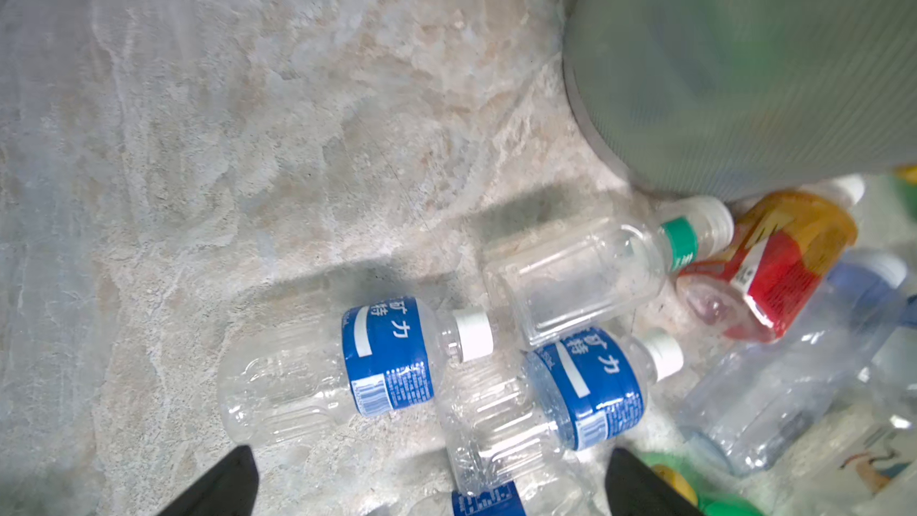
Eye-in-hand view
Length of the blue-labelled bottle at pixel [544, 403] (longest side)?
Options: 0.10 metres | 0.17 metres | 0.27 metres
=> 0.17 metres
Estimate depth: the blue-labelled bottle at pixel [544, 403].
Options: 0.24 metres | 0.03 metres | 0.05 metres | 0.11 metres
=> 0.24 metres
